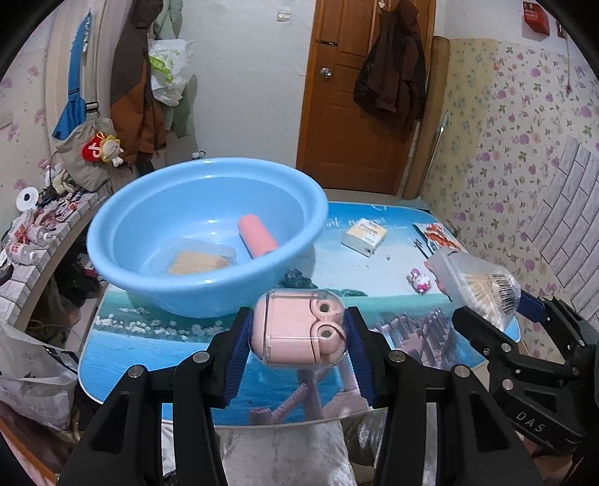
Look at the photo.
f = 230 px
1. Checking: how far is the spot at pixel (386, 171) from my camera right now?
1687 mm.
2. Would you say the spot at pixel (279, 73) lies more than 600 mm from where the camera is?
Yes.
3. What's the camera depth reading for the spot at pixel (106, 303)?
198 mm.
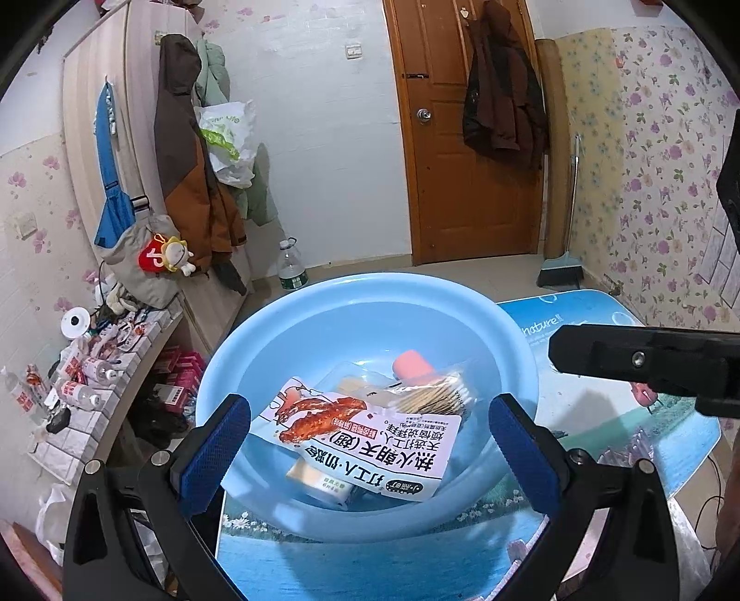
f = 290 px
4. Checking: how far is the spot at pixel (447, 260) from my camera right now?
1696 mm.
5. Would you say the spot at pixel (374, 322) lies more than 200 mm from where the camera is?
Yes.
6. What's the camera depth reading for the spot at pixel (252, 259)?
1599 mm.
